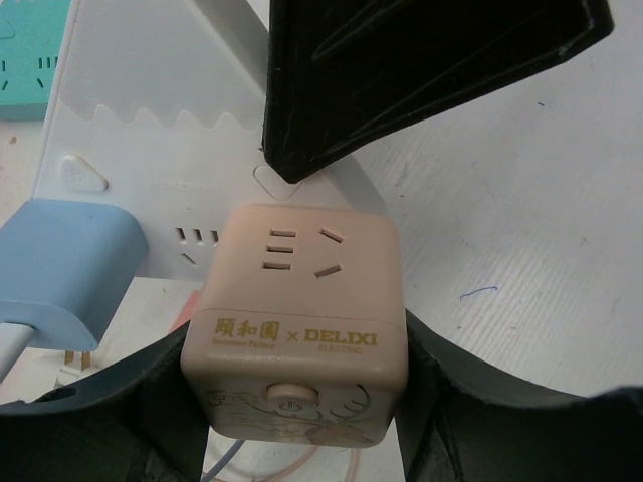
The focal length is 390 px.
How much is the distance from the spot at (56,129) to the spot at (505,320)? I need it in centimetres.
Just about 24.0 centimeters.
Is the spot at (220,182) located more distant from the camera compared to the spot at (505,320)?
Nope
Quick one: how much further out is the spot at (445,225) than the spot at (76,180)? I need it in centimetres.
Depth difference is 12.4 centimeters.
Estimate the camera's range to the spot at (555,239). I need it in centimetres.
The depth is 24.4 centimeters.
